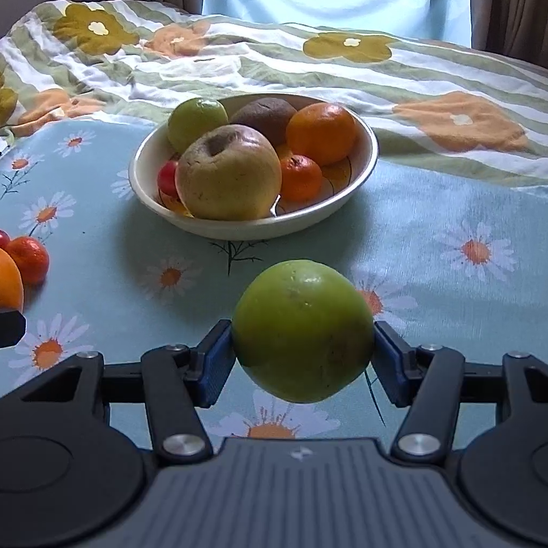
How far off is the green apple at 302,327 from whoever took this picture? 4.4 in.
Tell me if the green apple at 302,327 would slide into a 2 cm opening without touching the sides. No.
